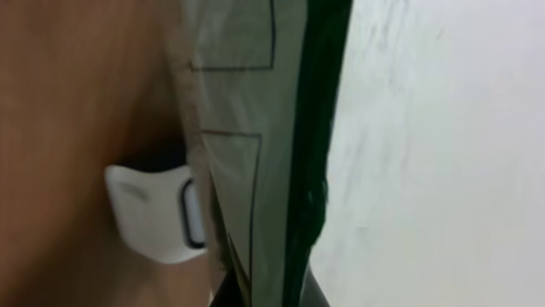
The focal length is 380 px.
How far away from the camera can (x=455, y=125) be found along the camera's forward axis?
0.29 meters

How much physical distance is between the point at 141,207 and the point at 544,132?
0.967 feet

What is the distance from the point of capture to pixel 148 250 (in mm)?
317

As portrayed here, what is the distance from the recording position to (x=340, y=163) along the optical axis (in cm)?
34.9

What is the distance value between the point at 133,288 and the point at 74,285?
0.07 meters

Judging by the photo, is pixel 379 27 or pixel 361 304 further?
pixel 361 304

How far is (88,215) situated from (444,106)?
294mm

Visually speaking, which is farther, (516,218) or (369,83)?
(369,83)

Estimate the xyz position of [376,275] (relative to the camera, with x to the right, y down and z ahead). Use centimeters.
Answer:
(9.2, 10.8, 34.3)

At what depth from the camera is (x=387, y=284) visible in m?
0.34

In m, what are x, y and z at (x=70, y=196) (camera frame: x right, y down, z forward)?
(-0.154, 0.033, 0.287)

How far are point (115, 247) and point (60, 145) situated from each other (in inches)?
4.44

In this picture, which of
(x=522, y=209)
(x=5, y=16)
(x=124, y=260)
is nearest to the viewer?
(x=5, y=16)

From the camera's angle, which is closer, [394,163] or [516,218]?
[516,218]

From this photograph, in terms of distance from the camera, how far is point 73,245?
301 millimetres

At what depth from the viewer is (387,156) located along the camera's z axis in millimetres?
325

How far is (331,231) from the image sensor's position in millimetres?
364

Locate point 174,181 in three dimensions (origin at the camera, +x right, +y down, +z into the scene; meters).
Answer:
(-0.074, 0.020, 0.283)

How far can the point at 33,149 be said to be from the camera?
0.25 metres

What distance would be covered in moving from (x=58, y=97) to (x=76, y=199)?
82mm

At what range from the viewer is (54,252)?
0.29m

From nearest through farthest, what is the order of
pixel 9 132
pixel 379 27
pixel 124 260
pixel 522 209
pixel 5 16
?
1. pixel 5 16
2. pixel 9 132
3. pixel 522 209
4. pixel 379 27
5. pixel 124 260

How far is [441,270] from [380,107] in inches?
5.53
